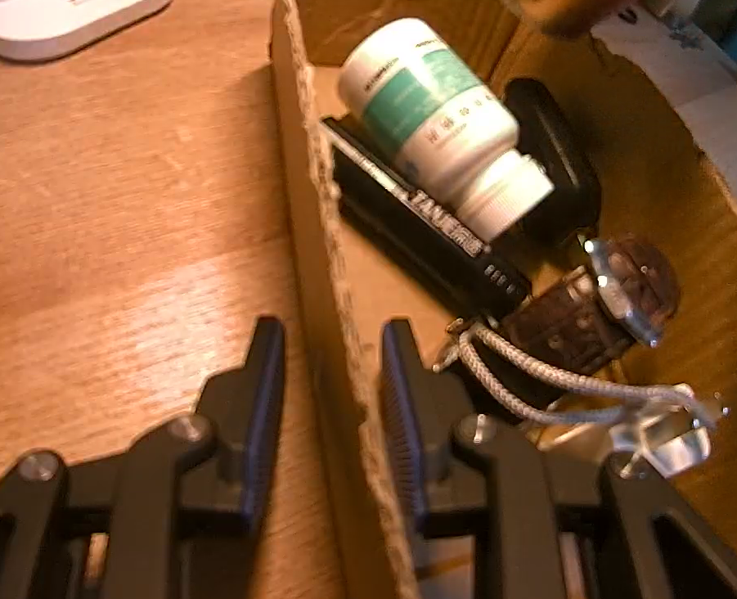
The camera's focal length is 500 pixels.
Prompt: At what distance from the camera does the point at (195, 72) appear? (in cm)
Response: 17.9 centimeters.

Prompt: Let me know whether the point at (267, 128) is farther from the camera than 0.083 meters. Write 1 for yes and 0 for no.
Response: 1

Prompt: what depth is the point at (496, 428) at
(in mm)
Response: 84 millimeters.

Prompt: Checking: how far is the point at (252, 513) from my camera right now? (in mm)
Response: 72 millimeters.

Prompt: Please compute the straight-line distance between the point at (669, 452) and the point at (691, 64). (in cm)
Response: 49.5 centimeters.

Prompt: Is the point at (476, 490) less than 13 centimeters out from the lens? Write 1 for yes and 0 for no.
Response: 1

